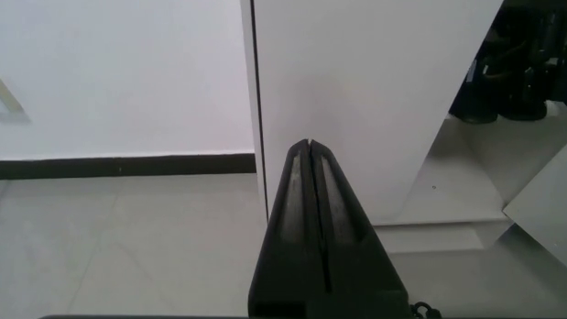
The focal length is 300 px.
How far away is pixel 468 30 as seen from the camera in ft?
0.885

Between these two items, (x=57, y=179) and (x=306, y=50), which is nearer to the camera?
(x=306, y=50)

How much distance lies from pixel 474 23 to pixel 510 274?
53.6 centimetres

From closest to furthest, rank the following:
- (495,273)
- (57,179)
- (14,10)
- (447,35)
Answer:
(447,35)
(14,10)
(495,273)
(57,179)

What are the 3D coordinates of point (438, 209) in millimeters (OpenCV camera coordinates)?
(272, 88, 518)

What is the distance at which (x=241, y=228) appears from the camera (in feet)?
2.034

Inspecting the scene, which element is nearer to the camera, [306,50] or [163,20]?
[306,50]

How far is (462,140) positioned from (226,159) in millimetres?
507

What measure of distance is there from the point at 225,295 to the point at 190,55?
0.436 meters

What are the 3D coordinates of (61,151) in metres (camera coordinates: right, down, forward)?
(-0.492, -0.017, 0.654)

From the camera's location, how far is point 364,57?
0.928 feet

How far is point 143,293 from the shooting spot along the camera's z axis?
1.780 ft

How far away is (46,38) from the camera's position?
495mm

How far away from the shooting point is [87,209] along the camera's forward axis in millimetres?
650

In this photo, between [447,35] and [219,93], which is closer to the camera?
[447,35]

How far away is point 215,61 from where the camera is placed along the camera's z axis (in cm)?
53.2

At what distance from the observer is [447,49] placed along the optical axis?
28.2 cm

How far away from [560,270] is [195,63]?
2.641ft

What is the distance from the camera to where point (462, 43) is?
27.9cm

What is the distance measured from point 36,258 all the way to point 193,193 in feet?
1.069

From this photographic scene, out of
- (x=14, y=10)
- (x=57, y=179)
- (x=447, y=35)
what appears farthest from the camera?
(x=57, y=179)

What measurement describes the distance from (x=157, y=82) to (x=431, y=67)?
46.6cm

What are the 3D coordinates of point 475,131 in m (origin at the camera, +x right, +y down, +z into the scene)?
(0.385, -0.056, 0.591)
